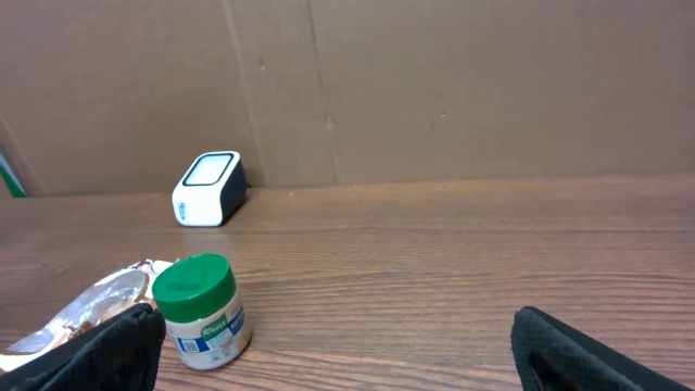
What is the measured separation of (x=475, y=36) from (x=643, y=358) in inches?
17.20

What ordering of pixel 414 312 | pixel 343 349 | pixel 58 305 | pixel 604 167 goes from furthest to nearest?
1. pixel 604 167
2. pixel 58 305
3. pixel 414 312
4. pixel 343 349

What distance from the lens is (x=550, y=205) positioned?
495mm

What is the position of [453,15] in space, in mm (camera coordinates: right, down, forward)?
(159, -259, 509)

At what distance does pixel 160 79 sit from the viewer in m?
0.66

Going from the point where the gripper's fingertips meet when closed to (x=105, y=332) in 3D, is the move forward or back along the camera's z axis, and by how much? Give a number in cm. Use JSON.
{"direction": "back", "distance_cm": 2.1}

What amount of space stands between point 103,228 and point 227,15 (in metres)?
0.43

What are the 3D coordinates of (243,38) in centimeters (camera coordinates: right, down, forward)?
(-16.9, -26.2, 59.0)

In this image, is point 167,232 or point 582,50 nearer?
point 582,50

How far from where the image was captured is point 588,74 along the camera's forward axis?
1.658 feet

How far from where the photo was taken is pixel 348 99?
23.48 inches

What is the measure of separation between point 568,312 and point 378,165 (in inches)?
15.06

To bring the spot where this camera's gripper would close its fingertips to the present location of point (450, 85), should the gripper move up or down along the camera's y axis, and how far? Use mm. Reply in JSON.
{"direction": "up", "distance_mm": 206}

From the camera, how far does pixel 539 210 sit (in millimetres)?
490

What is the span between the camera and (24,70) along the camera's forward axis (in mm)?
723

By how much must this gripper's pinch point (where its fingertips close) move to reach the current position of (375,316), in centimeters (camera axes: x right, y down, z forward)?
(3.1, 8.6, 25.4)

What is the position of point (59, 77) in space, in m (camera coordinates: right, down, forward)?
(-0.581, -0.237, 0.711)

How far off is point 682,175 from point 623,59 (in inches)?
7.94

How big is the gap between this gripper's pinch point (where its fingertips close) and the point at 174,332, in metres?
0.26

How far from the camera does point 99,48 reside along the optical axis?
2.165ft

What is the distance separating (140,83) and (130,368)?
72.7 centimetres

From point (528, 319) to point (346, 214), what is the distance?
467 mm

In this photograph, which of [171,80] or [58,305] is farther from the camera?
[171,80]

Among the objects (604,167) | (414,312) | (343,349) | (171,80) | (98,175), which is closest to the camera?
(343,349)

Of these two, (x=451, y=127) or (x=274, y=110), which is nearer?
(x=451, y=127)

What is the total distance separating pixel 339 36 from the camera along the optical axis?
55.5 cm

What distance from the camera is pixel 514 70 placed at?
523 millimetres
